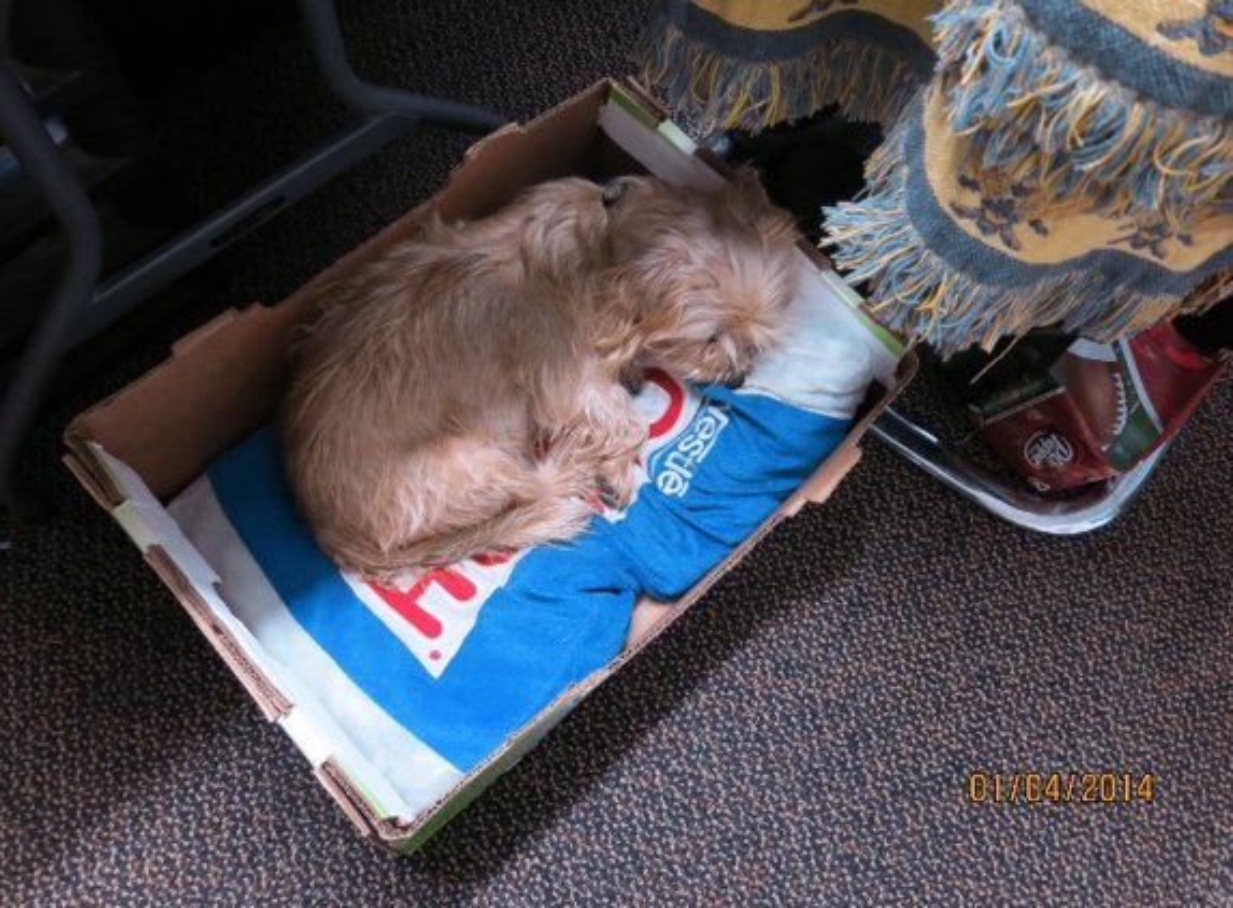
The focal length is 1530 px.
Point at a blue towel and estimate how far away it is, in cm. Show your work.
Position in the image: (554, 590)
Edge pixels: (289, 668), (863, 390)
Size in the image = sqrt((863 - 289)**2 + (668 - 390)**2) = 638 px
Real size ~ 41.0 cm
Depth = focal length * real size / size in the image = 1530 * 41.0 / 638 = 98.3 cm
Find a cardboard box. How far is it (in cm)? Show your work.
Position in the image: (252, 386)
Edge pixels: (181, 599), (717, 173)
Size in the image = sqrt((717 - 181)**2 + (599 - 173)**2) = 685 px
Real size ~ 42.3 cm
Depth = focal length * real size / size in the image = 1530 * 42.3 / 685 = 94.5 cm
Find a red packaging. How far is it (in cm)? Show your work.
Position in the image: (1096, 407)
Edge pixels: (993, 448), (1225, 356)
Size in the image = sqrt((1225 - 993)**2 + (448 - 356)**2) = 250 px
Real size ~ 16.7 cm
Depth = focal length * real size / size in the image = 1530 * 16.7 / 250 = 102.2 cm
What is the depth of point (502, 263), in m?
0.936
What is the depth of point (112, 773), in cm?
95.4
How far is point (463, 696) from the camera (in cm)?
95.3
